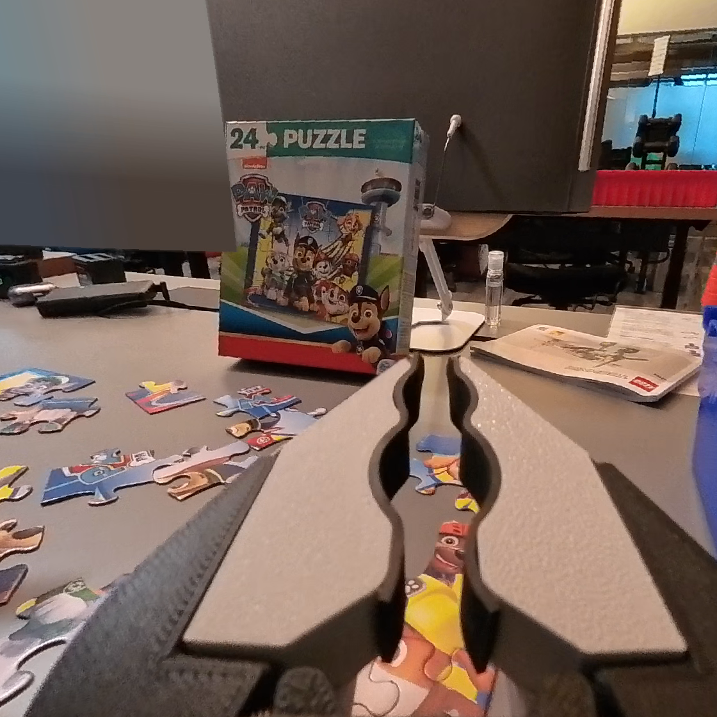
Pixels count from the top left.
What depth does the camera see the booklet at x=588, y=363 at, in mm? 465 mm
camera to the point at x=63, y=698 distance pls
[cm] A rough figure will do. 6 cm
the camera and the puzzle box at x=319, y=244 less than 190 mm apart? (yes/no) no
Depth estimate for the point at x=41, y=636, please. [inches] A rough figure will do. 9 in
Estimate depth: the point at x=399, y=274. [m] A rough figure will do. 0.45 m
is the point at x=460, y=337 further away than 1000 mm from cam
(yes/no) no
